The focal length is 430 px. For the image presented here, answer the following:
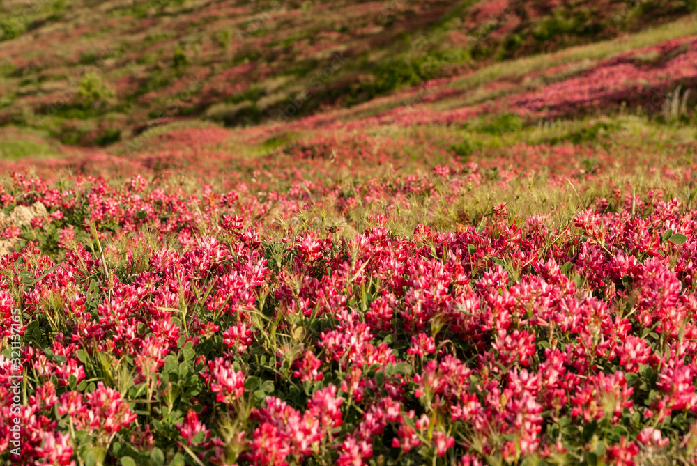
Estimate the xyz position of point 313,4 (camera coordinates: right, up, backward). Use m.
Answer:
(-4.16, 27.55, -51.44)

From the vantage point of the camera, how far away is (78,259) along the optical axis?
3318 mm

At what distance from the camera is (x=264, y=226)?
4262 millimetres

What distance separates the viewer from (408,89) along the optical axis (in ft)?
89.1

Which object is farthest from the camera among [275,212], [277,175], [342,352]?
[277,175]

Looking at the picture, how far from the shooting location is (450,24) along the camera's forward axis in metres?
31.7

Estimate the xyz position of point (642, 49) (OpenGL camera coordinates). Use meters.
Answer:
(13.35, 8.31, -19.34)

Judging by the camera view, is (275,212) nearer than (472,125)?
Yes

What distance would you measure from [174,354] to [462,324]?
155 centimetres

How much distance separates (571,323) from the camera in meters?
2.16

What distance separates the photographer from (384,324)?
235cm

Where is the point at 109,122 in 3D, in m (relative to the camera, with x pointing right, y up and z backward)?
(-20.26, 9.38, -36.12)

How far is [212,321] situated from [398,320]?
108 cm

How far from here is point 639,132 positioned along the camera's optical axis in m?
11.8

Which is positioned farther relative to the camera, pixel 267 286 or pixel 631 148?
pixel 631 148

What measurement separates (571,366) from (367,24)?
137 ft

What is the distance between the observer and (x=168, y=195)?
18.2ft

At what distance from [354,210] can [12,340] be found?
3079 mm

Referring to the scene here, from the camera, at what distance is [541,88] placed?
60.0 feet

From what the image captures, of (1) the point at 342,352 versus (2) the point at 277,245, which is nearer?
(1) the point at 342,352

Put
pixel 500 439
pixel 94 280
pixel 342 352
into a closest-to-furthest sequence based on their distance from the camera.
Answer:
pixel 500 439
pixel 342 352
pixel 94 280

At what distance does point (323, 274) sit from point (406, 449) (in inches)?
58.3

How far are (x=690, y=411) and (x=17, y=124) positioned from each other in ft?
157
